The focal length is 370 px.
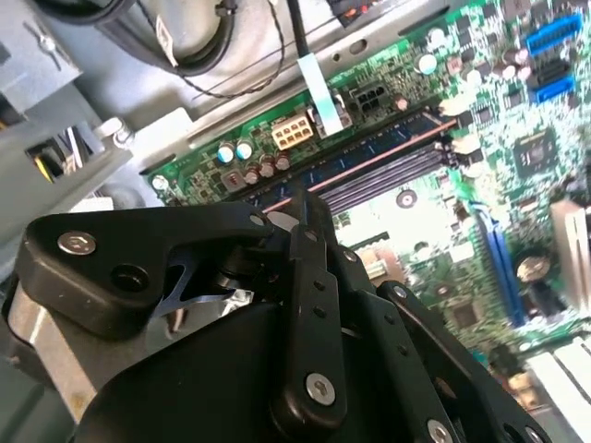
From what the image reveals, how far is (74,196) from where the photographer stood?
14.1 centimetres

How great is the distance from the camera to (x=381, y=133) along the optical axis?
0.179m

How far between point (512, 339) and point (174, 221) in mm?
271

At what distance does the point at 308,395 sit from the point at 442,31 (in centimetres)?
16.9

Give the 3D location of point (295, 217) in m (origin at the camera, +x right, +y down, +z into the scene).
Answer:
(0.000, -0.001, 0.137)

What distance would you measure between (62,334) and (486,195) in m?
0.212

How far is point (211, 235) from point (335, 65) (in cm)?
12.6

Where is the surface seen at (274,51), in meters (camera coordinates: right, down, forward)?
(-0.010, -0.085, 0.183)

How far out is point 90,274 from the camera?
0.211ft

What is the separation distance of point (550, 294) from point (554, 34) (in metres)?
0.162

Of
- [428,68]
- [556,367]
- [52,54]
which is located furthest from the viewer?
[556,367]

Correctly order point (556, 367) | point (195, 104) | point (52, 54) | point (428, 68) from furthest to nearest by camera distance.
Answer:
point (556, 367) → point (195, 104) → point (428, 68) → point (52, 54)

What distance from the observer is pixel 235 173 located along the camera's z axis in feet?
0.628

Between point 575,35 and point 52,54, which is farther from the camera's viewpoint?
point 575,35

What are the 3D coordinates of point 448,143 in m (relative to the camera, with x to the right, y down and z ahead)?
(0.077, -0.039, 0.182)

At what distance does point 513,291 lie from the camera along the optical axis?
231mm

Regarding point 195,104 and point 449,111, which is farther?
point 195,104

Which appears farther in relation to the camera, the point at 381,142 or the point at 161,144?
the point at 161,144

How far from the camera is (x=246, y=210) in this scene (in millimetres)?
113

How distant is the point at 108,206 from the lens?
186 millimetres

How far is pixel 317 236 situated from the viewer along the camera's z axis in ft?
0.400

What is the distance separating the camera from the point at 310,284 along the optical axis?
0.294ft

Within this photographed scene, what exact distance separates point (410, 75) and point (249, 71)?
8.0 cm
